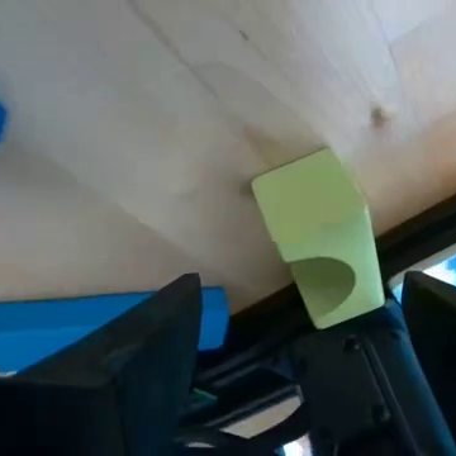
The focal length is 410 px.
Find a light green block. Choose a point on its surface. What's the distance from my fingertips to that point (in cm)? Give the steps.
Where the fingertips would meet: at (297, 297), depth: about 10.9 cm
Light green block: at (322, 238), depth: about 11.3 cm
Forward = object depth - fingertip depth = 11.3 - 10.9 = 0.4 cm
Right of the fingertips: about 0.7 cm
Down from the fingertips: about -1.5 cm
Total distance = sqrt(forward^2 + right^2 + down^2) = sqrt(0.4^2 + 0.7^2 + (-1.5)^2) = 1.7 cm
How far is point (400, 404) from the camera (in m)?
0.147
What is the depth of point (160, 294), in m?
0.091
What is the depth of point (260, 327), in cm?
18.0
